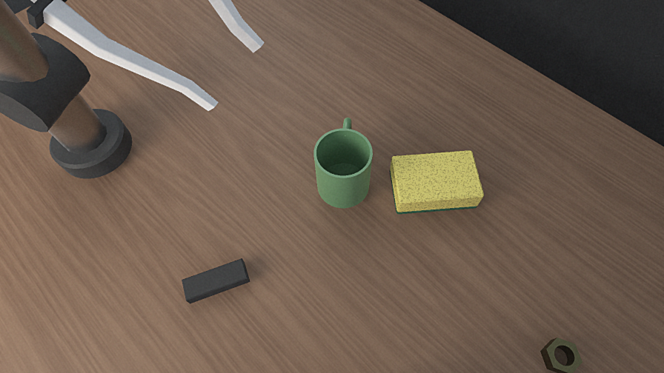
Between the mug located at (343,160) and the nut located at (569,352), the lens is nearest to the nut.
The nut located at (569,352) lies at a distance from the surface at (327,202) of about 13 in.
Relative to the camera, the sponge located at (435,182) sits at a depth of 21 in.
Of the surface at (392,247) and the surface at (593,74), the more distant from the viewpoint is the surface at (593,74).
The camera depth at the block located at (215,280) is 20 in.
